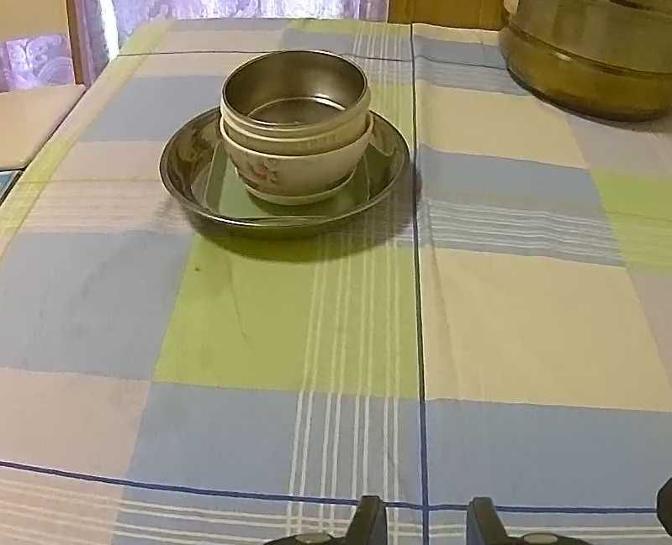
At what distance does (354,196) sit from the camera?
1.734ft

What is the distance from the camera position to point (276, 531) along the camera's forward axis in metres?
0.323

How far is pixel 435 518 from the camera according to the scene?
0.327 meters

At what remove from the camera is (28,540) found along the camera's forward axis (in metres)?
0.313

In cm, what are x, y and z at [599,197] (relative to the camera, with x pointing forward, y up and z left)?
(55.2, 7.6, -24.3)

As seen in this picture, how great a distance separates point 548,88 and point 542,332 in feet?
1.207

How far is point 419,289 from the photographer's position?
1.520 ft

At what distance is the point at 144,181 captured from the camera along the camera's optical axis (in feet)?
1.851

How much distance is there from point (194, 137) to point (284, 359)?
0.257 m

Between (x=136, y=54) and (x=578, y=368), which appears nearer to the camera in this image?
(x=578, y=368)

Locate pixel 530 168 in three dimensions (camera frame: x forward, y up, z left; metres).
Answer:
(0.585, 0.105, -0.185)

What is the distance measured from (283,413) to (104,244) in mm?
230

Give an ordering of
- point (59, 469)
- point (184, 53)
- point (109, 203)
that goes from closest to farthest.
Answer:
point (59, 469)
point (109, 203)
point (184, 53)

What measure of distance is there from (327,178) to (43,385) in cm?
26.2

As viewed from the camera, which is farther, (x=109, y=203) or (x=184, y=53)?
(x=184, y=53)

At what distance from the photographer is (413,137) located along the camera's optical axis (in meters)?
0.623

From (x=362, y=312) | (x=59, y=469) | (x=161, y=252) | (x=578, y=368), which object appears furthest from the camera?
(x=161, y=252)

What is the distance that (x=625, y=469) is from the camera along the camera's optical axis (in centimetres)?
34.2

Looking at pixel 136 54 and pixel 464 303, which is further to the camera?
pixel 136 54

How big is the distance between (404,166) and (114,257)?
9.86 inches

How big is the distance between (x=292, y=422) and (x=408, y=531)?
100 millimetres

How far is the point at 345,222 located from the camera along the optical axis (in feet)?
1.698

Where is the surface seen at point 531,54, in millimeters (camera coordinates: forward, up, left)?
(667, 257, -214)
